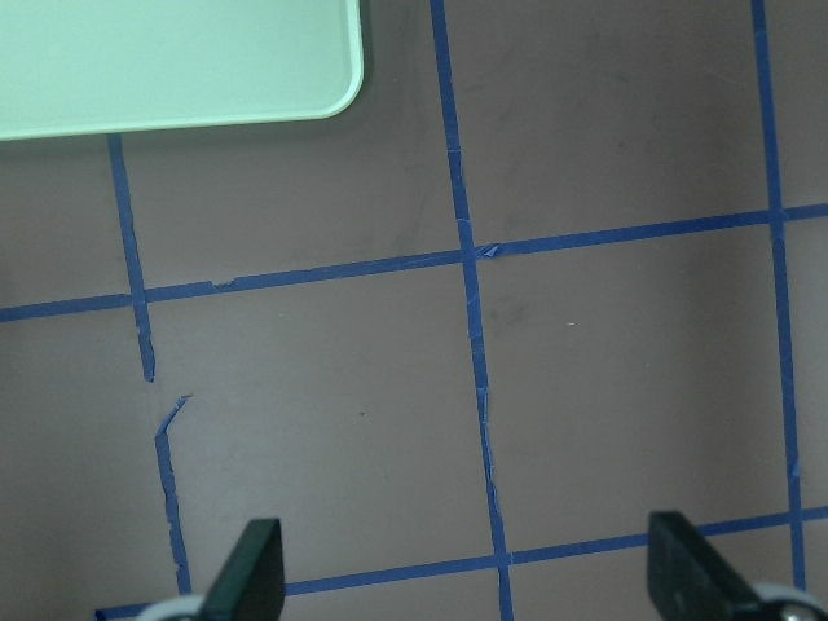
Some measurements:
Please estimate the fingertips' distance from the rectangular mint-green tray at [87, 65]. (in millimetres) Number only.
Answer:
426
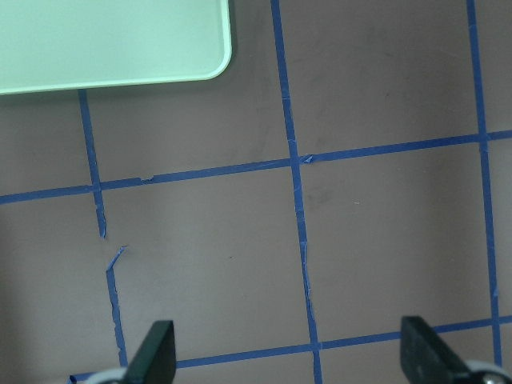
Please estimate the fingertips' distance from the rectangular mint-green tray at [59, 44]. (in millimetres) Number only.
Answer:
436
